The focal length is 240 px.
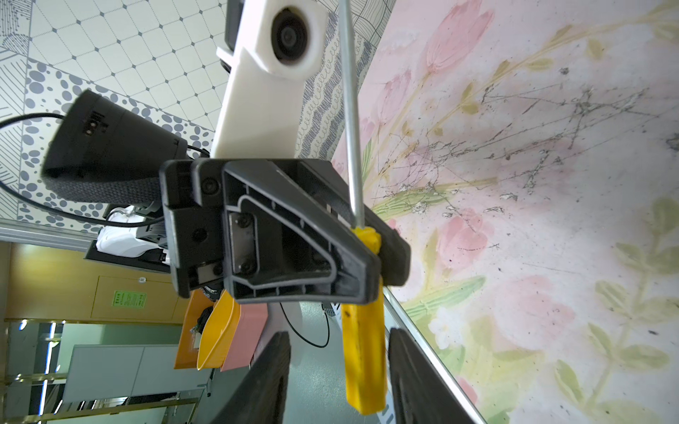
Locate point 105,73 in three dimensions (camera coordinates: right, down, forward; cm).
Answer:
(-45.1, -24.4, 46.5)

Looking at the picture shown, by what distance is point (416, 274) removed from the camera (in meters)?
0.34

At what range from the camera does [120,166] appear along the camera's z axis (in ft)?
0.48

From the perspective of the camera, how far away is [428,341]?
0.981ft

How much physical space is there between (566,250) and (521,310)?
0.07 meters

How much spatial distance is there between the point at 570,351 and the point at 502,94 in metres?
0.26

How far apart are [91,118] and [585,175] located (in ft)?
1.22

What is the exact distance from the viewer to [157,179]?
0.16m

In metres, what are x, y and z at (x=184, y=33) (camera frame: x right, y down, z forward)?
(-0.307, -0.330, 0.482)

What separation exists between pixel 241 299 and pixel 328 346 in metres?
0.41

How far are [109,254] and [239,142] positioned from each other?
0.36 metres

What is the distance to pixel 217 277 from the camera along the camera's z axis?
0.424ft

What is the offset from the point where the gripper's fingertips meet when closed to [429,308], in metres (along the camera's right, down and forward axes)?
(0.121, 0.072, 0.213)

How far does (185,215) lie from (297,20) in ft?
0.33

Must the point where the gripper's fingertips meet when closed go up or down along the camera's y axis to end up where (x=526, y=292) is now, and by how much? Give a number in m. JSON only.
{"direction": "down", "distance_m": 0.026}

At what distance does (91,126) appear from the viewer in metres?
0.14

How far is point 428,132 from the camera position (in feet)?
1.25

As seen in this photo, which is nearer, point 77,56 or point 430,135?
point 430,135

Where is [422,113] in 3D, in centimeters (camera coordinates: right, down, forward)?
(14.7, -14.9, 40.4)

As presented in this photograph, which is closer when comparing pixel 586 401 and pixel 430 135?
pixel 586 401

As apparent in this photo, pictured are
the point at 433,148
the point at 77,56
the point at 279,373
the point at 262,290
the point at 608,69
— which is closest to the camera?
the point at 279,373

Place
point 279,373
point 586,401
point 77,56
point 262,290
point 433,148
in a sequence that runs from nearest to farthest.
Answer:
point 279,373 → point 262,290 → point 586,401 → point 433,148 → point 77,56

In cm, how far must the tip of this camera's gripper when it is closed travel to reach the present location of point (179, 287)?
8.3

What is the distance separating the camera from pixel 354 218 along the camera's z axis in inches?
3.58

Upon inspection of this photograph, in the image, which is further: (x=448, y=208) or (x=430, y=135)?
(x=430, y=135)

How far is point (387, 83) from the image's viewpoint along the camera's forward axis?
0.51 m

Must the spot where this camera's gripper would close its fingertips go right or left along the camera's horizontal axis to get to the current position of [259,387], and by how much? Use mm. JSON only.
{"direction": "left", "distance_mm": 22}
